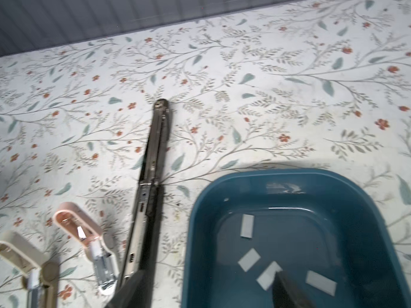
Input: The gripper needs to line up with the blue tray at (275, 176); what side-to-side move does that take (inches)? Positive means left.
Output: -2.6
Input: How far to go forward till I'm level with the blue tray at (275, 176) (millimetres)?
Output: 112
